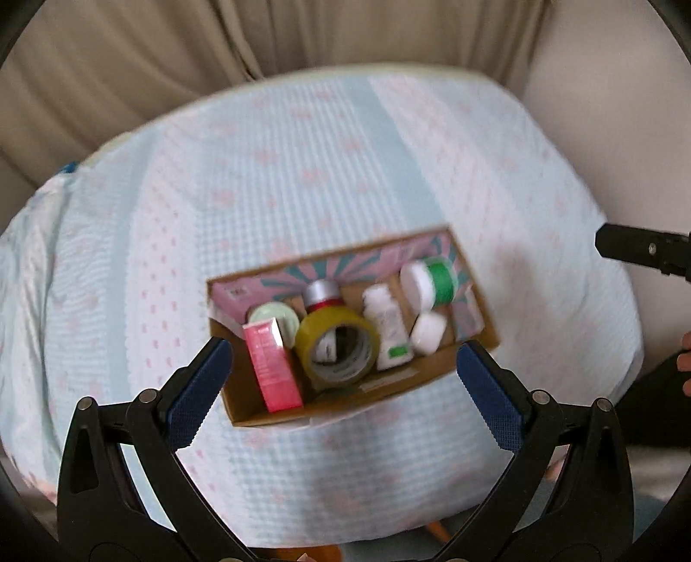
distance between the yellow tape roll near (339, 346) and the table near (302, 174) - 30.9 cm
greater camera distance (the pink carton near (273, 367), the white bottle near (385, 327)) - The white bottle
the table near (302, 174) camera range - 46.2 cm
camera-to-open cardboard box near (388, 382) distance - 27.7 cm
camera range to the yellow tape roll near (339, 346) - 33.6 cm
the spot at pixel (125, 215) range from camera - 43.2 cm
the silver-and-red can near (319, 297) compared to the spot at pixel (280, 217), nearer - The silver-and-red can near (319, 297)
